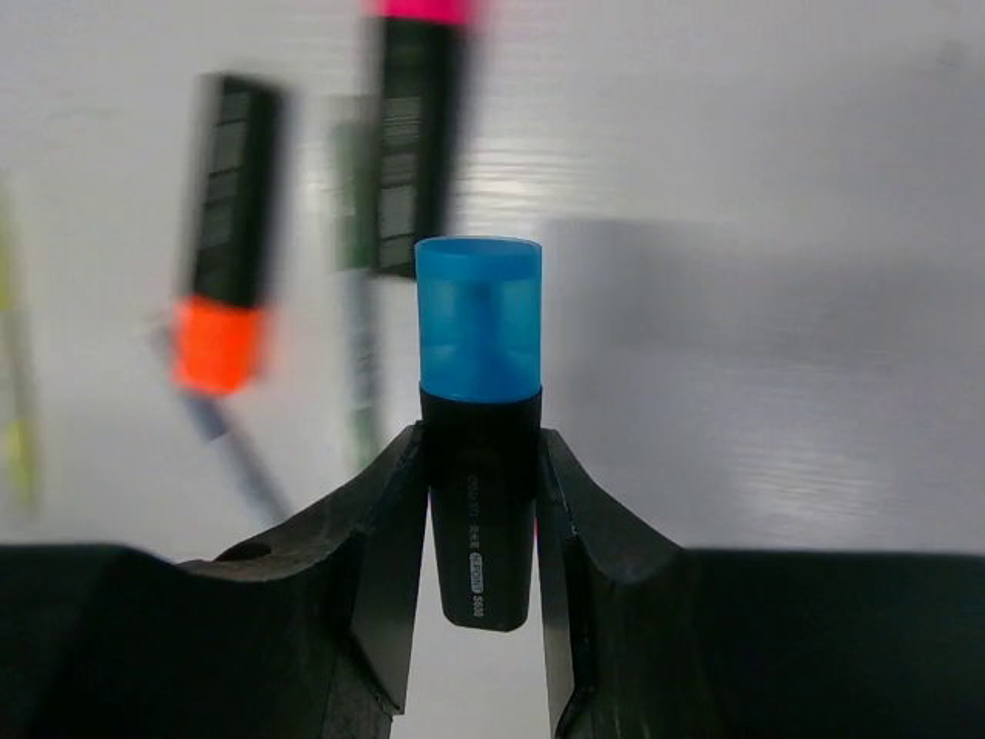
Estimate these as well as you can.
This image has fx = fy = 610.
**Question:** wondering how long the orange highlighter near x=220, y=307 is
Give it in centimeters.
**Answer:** 10.9 cm

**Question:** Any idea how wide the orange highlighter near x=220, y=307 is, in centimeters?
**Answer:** 2.8 cm

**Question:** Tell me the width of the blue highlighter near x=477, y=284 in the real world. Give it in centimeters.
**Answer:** 2.6 cm

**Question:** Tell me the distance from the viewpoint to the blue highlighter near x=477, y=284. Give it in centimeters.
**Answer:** 11.7 cm

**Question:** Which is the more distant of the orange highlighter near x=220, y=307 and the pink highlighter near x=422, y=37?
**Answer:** The orange highlighter

